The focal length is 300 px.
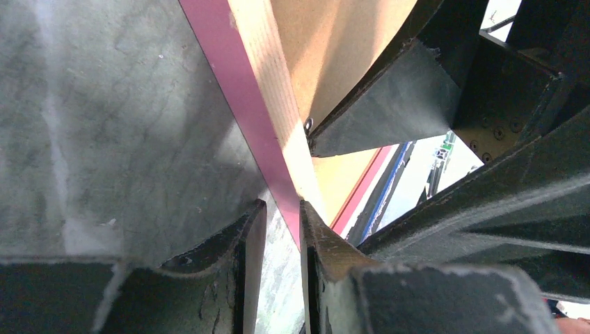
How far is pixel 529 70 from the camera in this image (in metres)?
0.11

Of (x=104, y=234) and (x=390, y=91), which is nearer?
(x=104, y=234)

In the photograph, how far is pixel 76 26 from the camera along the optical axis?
0.214 ft

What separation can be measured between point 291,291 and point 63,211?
7.61 inches

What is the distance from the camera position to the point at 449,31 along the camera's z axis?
0.407ft

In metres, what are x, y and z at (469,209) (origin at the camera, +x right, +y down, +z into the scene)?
(0.046, 0.011, 0.079)

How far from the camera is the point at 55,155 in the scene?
0.231 ft

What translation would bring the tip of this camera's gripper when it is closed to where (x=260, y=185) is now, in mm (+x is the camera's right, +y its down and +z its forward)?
(-10, -9, -1)

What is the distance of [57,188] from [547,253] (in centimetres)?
14.7

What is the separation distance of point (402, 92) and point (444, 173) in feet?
3.11

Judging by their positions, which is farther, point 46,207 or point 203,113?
point 203,113

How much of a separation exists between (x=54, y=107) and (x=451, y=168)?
3.642ft

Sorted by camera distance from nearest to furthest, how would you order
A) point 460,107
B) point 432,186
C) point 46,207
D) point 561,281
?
1. point 46,207
2. point 561,281
3. point 460,107
4. point 432,186

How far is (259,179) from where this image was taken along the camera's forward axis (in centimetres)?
14.6

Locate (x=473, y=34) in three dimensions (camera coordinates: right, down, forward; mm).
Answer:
(77, -58, 128)

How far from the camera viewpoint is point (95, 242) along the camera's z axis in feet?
0.28

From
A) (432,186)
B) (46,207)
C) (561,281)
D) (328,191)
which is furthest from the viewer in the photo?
(432,186)

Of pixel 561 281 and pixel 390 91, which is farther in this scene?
pixel 390 91

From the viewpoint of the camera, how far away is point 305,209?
0.407 ft

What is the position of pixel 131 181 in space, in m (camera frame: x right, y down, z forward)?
(-0.049, 0.004, 0.089)

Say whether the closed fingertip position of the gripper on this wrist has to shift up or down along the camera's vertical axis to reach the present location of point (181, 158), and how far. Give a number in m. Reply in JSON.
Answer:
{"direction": "up", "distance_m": 0.021}

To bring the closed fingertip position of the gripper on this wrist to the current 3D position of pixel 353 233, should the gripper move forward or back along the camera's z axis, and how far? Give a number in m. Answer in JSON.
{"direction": "forward", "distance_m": 0.186}

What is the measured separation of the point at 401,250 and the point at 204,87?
0.08m

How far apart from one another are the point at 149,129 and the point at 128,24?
0.03 meters

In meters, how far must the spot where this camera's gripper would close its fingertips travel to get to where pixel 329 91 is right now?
0.06

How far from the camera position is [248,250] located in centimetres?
9.4

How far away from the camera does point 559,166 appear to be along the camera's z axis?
0.07 meters
